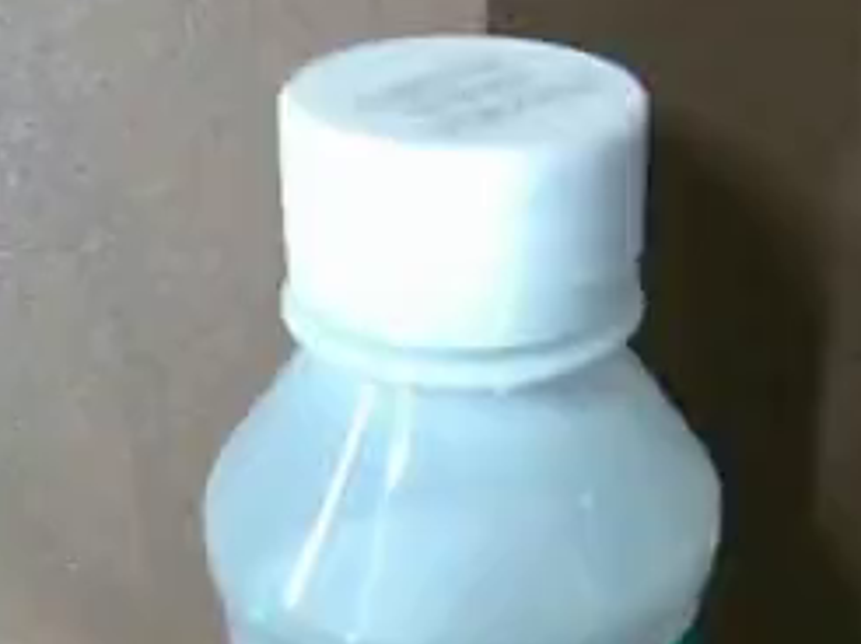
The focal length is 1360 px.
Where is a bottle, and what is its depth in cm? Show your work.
Pixel: (467, 509)
Opposite edges: (215, 579), (705, 579)
Size in pixels = 705 - 215 = 490 px
Actual size ≈ 4.1 cm
Depth = focal length · actual size / size in pixels = 1360 · 4.1 / 490 = 11.4 cm
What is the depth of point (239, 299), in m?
0.142
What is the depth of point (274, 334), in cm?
14.4
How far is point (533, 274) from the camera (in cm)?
10.0
